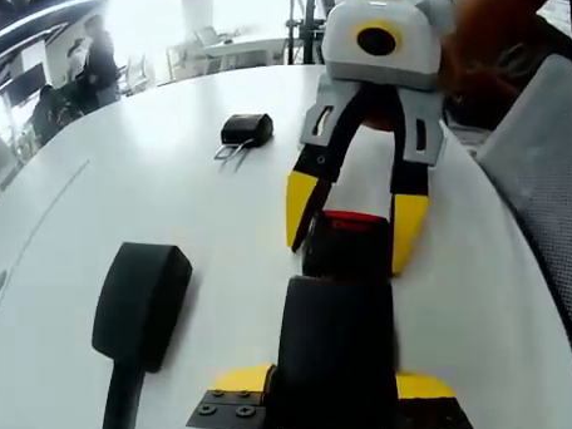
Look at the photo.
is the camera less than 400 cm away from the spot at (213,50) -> yes
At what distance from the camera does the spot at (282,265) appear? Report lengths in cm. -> roughly 16.6 cm
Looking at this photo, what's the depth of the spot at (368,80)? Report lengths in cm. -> roughly 16.8 cm
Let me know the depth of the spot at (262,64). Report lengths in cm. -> roughly 241.3 cm
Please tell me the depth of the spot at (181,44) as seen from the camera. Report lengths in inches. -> roughly 131.4 in
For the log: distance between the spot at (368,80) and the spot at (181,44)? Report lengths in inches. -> roughly 175.8 in
